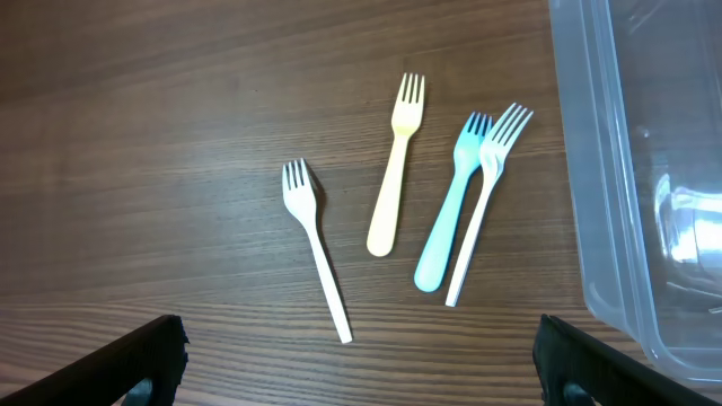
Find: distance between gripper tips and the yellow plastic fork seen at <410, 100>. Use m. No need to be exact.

0.27

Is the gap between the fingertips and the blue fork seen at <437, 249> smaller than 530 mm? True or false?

true

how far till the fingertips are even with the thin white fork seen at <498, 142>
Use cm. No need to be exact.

22

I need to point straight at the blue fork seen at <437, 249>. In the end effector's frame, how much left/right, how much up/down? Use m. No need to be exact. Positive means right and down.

0.06, 0.10

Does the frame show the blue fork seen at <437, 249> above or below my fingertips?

above

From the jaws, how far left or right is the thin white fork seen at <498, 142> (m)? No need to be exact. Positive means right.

0.11

